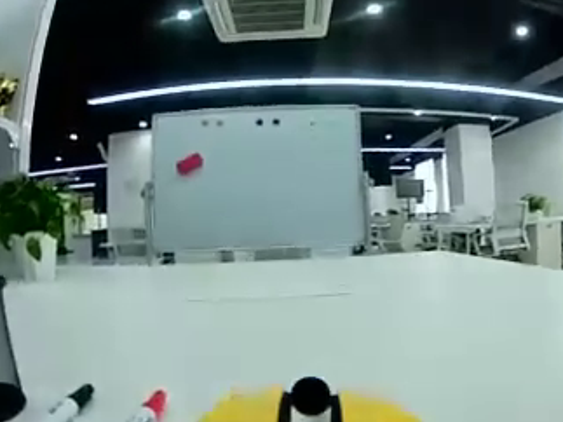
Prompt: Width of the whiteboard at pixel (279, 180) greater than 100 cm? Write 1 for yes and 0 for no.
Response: 0

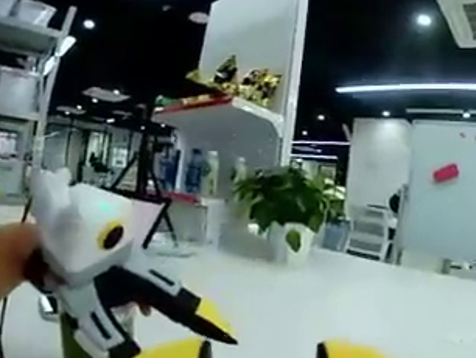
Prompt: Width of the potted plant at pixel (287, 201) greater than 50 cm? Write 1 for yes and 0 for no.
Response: 0

